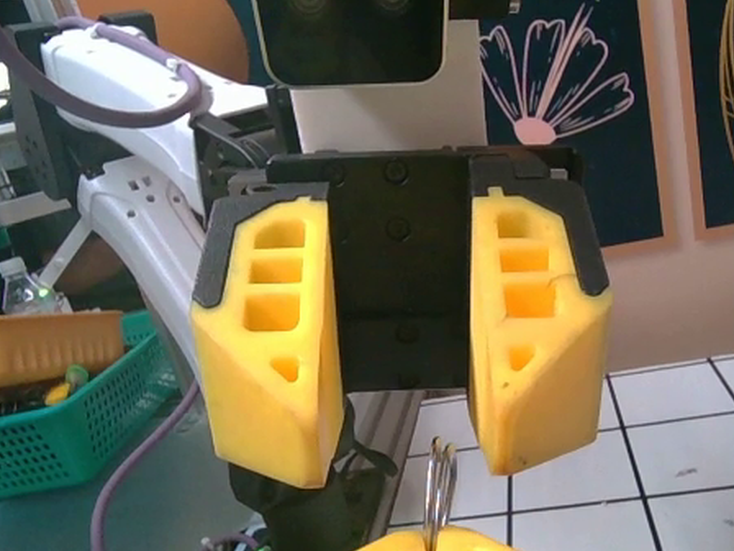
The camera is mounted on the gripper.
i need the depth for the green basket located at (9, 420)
665 mm
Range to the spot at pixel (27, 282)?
943 mm
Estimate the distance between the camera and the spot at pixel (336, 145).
179 mm
